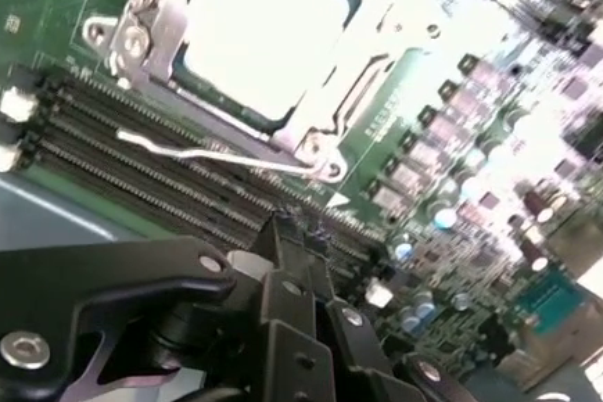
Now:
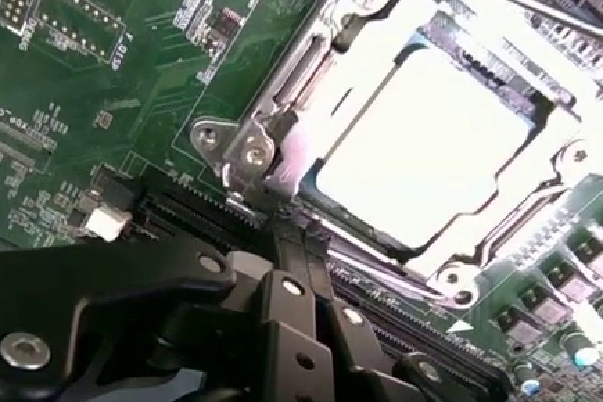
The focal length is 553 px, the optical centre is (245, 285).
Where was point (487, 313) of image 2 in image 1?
[357, 186]
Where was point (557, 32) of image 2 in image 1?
out of view
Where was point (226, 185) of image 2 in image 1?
[115, 72]
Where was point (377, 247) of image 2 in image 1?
[249, 124]
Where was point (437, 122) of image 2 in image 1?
[272, 3]
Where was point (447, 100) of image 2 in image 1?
out of view
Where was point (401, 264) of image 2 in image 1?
[270, 137]
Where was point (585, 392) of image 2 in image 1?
[461, 261]
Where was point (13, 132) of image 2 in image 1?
out of view
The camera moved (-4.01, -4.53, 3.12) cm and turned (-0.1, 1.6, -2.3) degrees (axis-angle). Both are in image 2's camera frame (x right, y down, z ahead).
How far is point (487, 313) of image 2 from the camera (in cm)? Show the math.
Same point in image 1: (357, 186)
Lens distortion: small
Corrected for the turn = (357, 186) rotated by (0.1, -1.6, 2.3) degrees = (345, 190)
Disparity in x = 345 - 487 = -142 px
Pixels from centre = 345 - 245 = 100 px
Depth = (focal length * move right - pixels from centre * move ahead) / disparity = (553 * (-4.01) - 100 * 3.12) / (-142) = (-2217.53 - 312) / (-142) = -2529.53 / (-142) = 17.8 cm
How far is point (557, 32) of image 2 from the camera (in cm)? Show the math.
Same point in image 1: out of view, so can't triangulate
Depth ~ 12.8 cm
